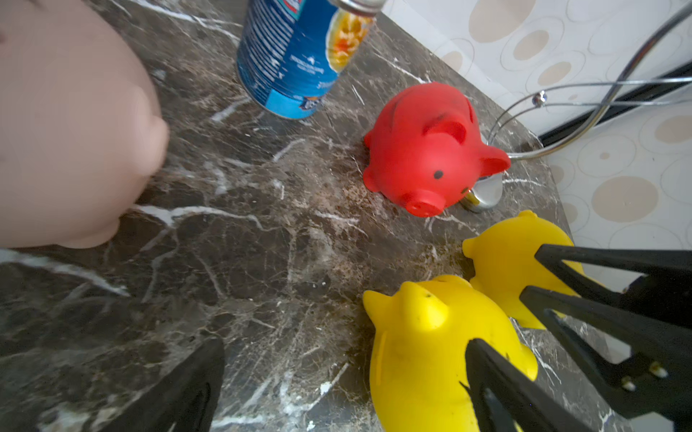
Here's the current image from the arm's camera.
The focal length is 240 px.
Between the blue-labelled soup can and the yellow piggy bank @ [438, 314], my fingertips are closest to the yellow piggy bank.
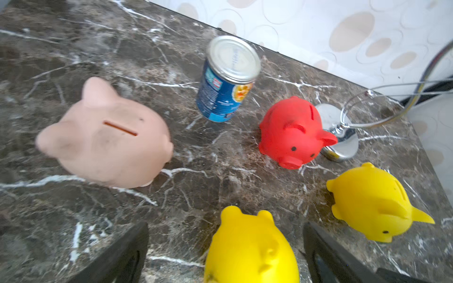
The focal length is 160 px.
Between the pink pig @ [109, 142] and the yellow piggy bank @ [250, 255], my fingertips are closest to the yellow piggy bank.
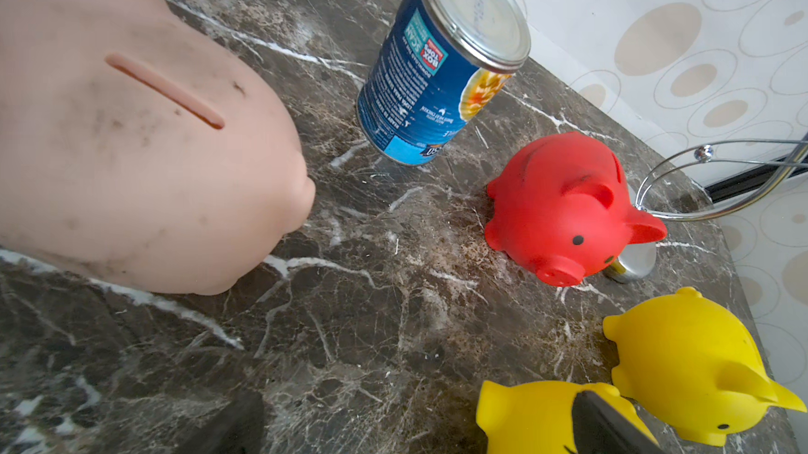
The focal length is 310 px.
Between the red piggy bank @ [568, 219] and the yellow piggy bank @ [691, 371], my fingertips are closest to the red piggy bank.
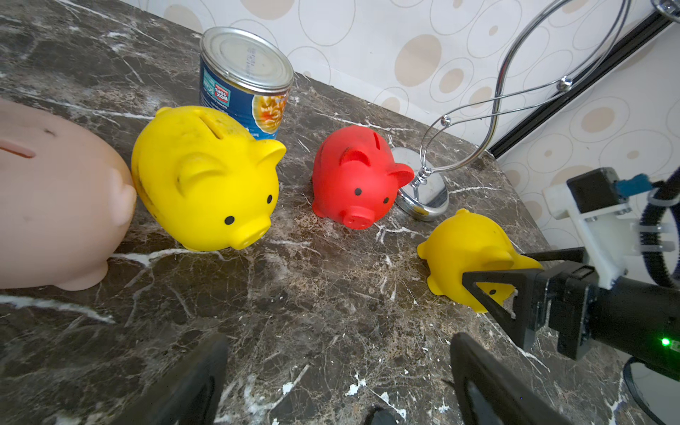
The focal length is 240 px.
Between the red piggy bank @ [357, 176] and the blue-labelled soup can, my fingertips are closest to the red piggy bank.
